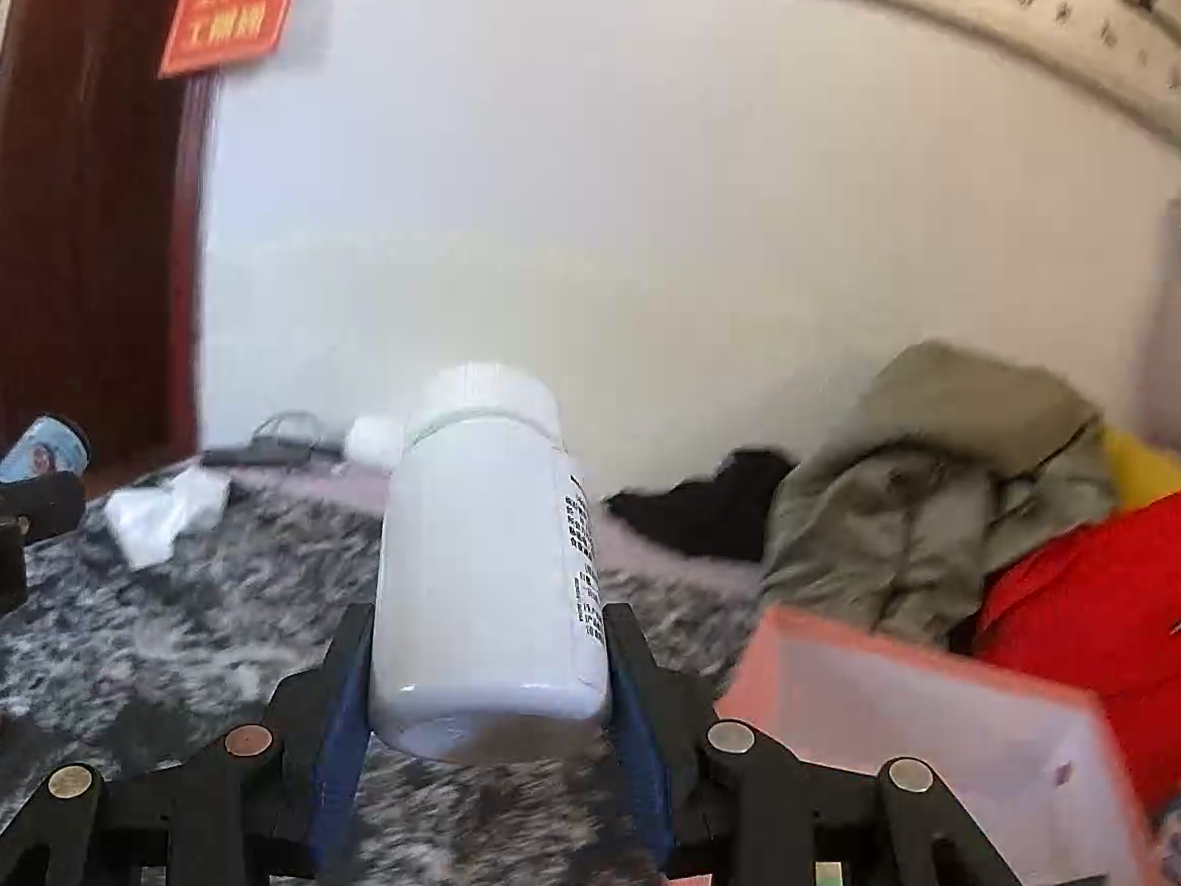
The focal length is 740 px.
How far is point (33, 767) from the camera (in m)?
0.397
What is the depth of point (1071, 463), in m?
0.599
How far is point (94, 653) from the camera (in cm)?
52.7
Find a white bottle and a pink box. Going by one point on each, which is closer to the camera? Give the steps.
White bottle: at (489, 665), depth ~ 8.5 cm
Pink box: at (1027, 752), depth ~ 47.2 cm
Comparison: 8.5 < 47.2
Closer: white bottle
